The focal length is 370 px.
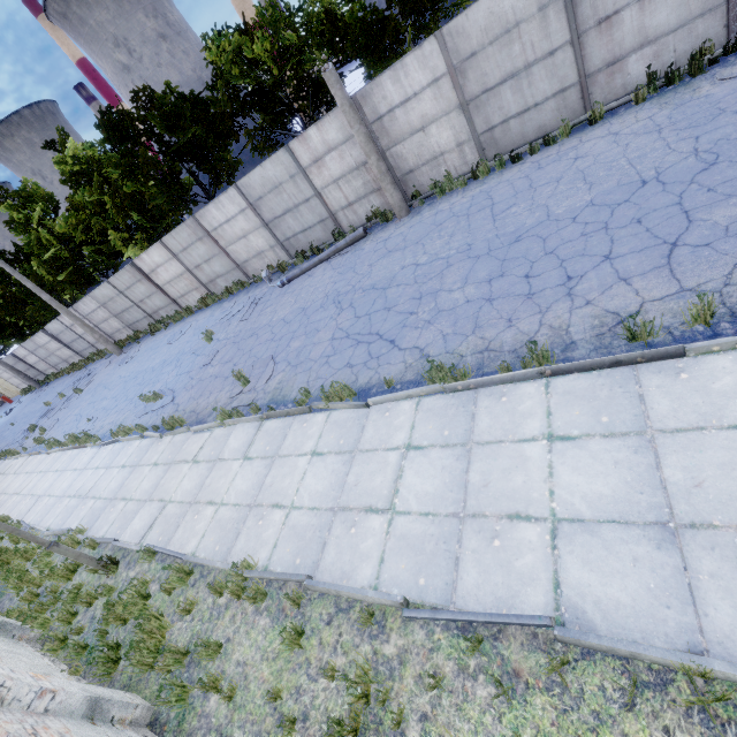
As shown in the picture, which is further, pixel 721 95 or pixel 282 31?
pixel 282 31

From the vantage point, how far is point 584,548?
139 inches

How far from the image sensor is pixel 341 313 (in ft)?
33.4

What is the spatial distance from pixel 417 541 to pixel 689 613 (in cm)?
253

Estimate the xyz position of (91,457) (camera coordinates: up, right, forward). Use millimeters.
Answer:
(-3201, -9935, 13219)

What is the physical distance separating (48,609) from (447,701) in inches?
363

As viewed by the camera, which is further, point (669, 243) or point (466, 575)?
point (669, 243)

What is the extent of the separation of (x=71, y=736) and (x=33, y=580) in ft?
23.7

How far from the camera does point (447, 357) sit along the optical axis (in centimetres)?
655

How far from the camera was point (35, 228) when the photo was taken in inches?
984

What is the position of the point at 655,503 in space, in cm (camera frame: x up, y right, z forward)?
(-129, 274, 351)

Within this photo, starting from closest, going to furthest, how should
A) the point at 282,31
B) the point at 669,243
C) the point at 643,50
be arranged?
the point at 669,243 < the point at 643,50 < the point at 282,31

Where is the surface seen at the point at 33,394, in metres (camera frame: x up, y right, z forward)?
(-2.44, -31.46, 34.66)

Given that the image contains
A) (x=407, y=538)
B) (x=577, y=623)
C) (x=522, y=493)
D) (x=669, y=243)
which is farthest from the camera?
(x=669, y=243)

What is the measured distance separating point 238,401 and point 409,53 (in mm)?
10720

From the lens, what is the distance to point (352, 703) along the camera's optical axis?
11.3 ft

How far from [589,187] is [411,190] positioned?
6599mm

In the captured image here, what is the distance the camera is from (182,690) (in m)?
4.70

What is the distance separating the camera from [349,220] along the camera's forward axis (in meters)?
14.6

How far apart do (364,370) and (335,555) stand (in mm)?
3684

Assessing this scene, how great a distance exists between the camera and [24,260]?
89.4ft

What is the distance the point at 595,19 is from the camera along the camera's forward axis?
29.3ft

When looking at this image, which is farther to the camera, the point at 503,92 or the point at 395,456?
the point at 503,92
